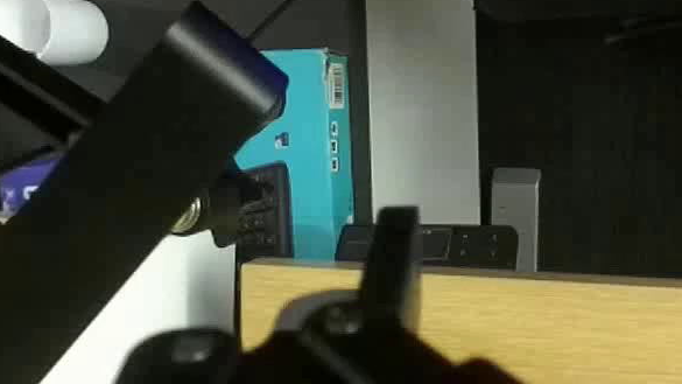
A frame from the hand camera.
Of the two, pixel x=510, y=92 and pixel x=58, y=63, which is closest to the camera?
pixel x=58, y=63
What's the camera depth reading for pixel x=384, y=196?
34.8 inches
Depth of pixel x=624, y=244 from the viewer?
50.3 inches
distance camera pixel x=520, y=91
51.2 inches
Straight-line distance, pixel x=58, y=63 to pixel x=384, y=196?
13.7 inches
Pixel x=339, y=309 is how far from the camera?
4.7 inches
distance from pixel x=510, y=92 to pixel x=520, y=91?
0.7 inches
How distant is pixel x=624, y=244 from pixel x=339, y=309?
48.8 inches
